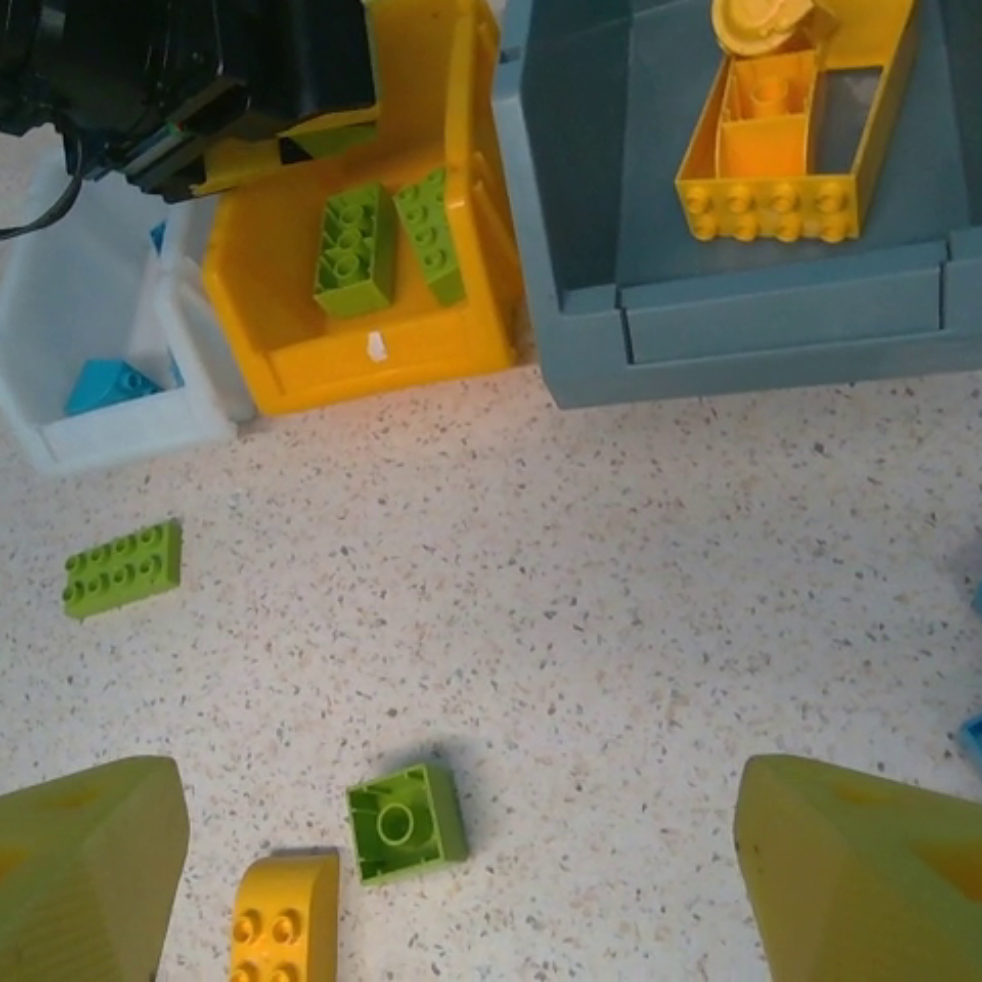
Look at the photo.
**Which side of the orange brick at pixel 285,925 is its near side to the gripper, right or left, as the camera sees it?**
Right.

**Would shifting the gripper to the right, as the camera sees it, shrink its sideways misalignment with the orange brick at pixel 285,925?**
No.

